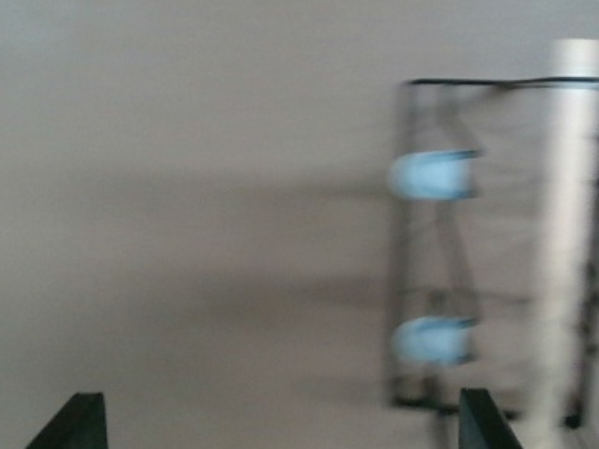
[request] How much distance separates the camera from pixel [287, 397], in inches? Return JSON.
[reply] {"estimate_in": 17.7}
[request] How much distance separates the camera from pixel [83, 329], in inches? Return JSON.
[reply] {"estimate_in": 18.7}
[request] How much distance separates the camera from pixel [479, 231], in inches? Return JSON.
[reply] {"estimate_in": 15.4}
